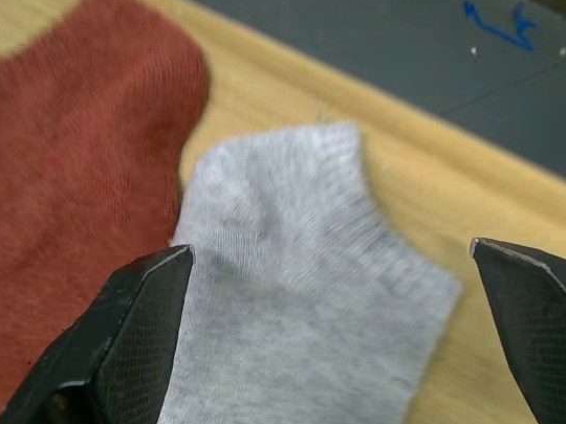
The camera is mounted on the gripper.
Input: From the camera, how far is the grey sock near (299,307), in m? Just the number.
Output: 0.116
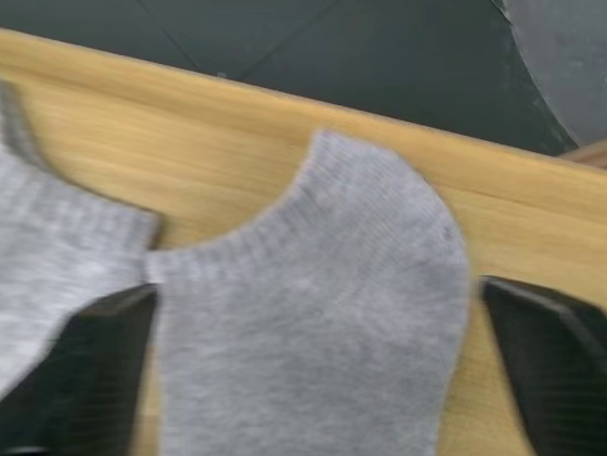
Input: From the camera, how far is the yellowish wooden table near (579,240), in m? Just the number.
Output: 0.175
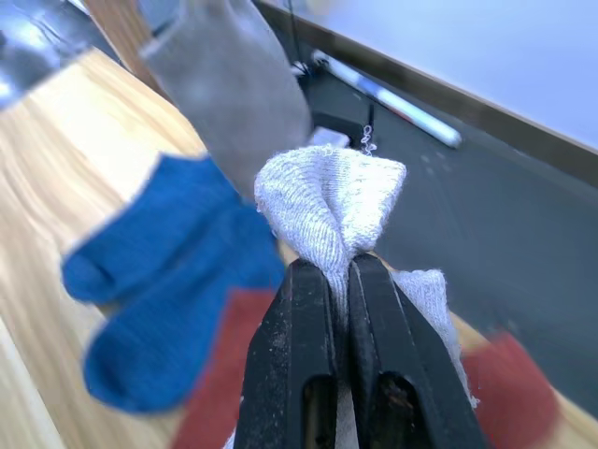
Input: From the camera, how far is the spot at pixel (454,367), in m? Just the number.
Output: 0.062
